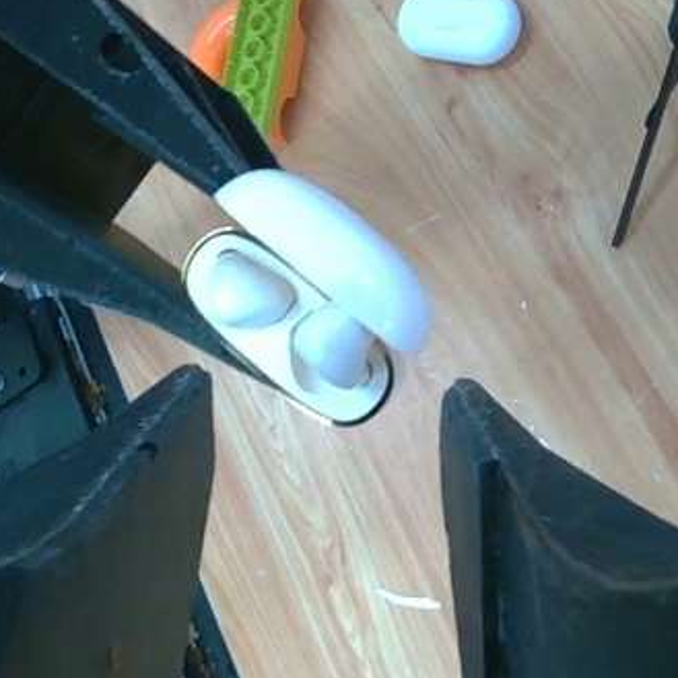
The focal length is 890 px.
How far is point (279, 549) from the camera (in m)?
0.485
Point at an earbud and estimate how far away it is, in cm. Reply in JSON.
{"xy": [328, 341], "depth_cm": 17.9}
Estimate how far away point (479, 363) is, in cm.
45.5
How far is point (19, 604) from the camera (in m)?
0.064
